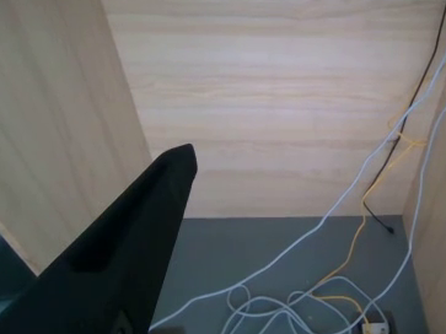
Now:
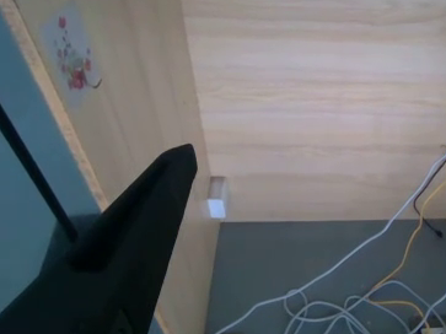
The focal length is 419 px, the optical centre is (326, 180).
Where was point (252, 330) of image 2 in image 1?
[191, 325]
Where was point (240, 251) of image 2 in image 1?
[188, 245]
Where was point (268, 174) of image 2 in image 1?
[212, 170]
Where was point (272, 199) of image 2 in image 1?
[219, 194]
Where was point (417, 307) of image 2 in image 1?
[356, 302]
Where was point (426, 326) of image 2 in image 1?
[365, 321]
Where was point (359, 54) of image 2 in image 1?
[285, 49]
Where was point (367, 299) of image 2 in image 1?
[311, 294]
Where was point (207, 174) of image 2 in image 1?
hidden
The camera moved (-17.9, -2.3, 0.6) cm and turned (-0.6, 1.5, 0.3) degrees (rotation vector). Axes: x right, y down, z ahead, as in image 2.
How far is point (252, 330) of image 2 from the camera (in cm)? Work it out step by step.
In image 1: (191, 325)
Lens distortion: small
Corrected for the turn = (191, 325) rotated by (0.6, -1.5, -0.3) degrees = (180, 322)
Disparity in x = 180 − 252 = -72 px
Pixels from centre = 180 − 326 = -146 px
Depth = (focal length × move right − pixels from centre × move ahead) ÷ disparity = (419 × (-17.9) − (-146) × 0.6) ÷ (-72) = (-7500.1 − (-87.6)) ÷ (-72) = -7412.5 ÷ (-72) = 103.0 cm
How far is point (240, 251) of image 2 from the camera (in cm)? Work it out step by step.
In image 1: (188, 245)
Lens distortion: small
Corrected for the turn = (188, 245) rotated by (0.6, -1.5, -0.3) degrees = (176, 242)
Disparity in x = 176 − 240 = -64 px
Pixels from centre = 176 − 326 = -150 px
Depth = (focal length × move right − pixels from centre × move ahead) ÷ disparity = (419 × (-17.9) − (-150) × 0.6) ÷ (-64) = (-7500.1 − (-90)) ÷ (-64) = -7410.1 ÷ (-64) = 115.8 cm
